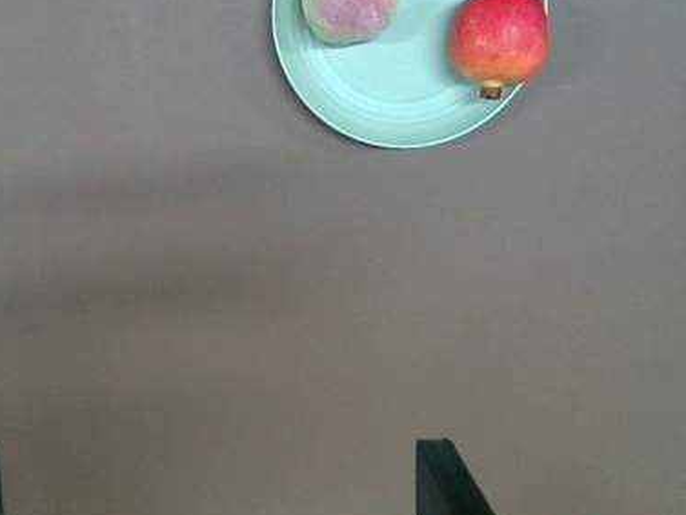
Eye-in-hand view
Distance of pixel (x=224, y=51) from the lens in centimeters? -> 59.4 cm
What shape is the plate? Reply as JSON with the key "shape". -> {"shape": "round"}
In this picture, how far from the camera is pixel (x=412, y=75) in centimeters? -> 60.6 cm
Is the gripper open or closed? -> It looks open
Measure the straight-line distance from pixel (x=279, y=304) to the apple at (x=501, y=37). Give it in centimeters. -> 30.4 cm
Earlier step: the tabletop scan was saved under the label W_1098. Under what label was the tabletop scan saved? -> The tabletop scan was saved under the label W_1098.
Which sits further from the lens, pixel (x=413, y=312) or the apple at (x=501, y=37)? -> pixel (x=413, y=312)
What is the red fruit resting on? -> A pale green plate
